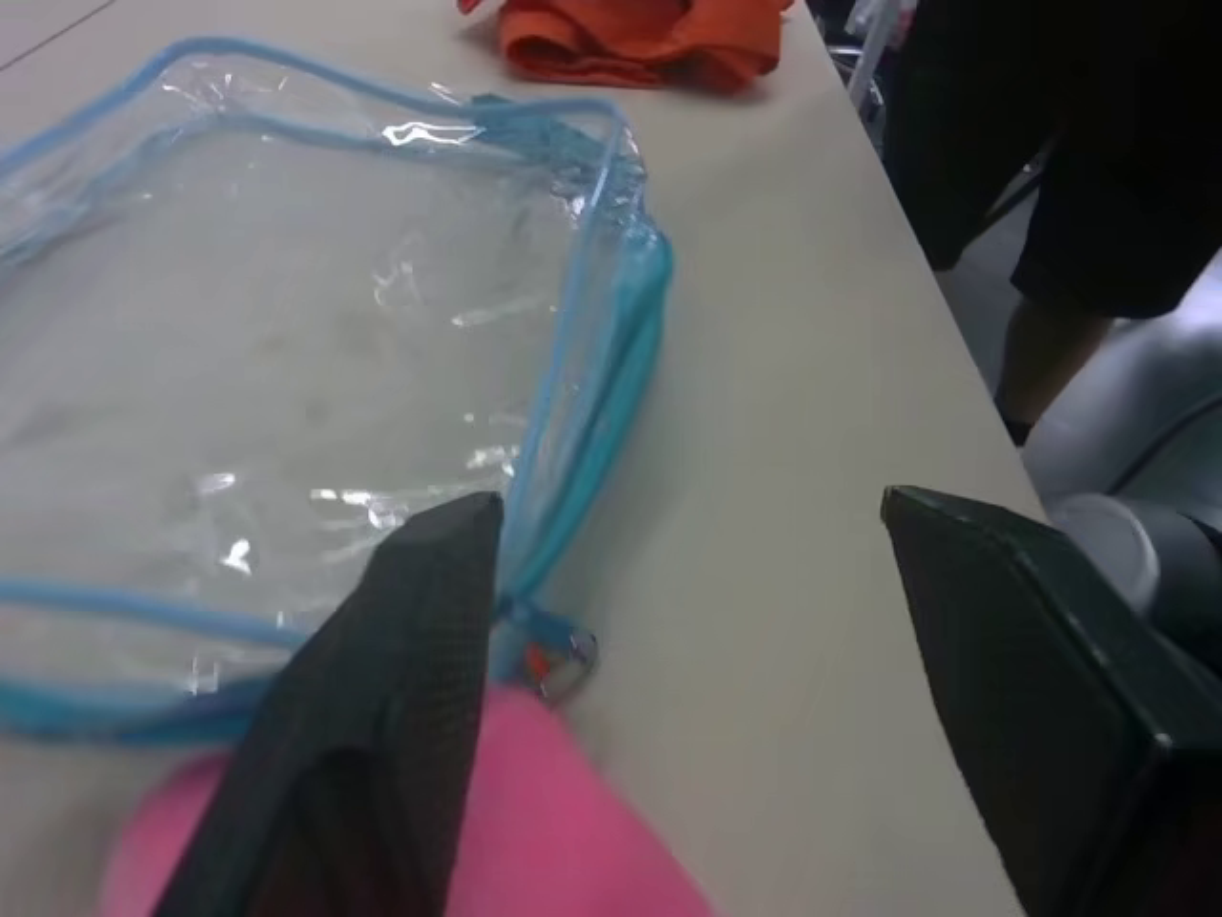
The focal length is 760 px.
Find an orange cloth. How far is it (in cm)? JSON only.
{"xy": [715, 46], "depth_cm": 38.5}
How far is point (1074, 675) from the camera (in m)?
0.063
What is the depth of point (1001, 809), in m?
0.071
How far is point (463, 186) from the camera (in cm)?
27.2
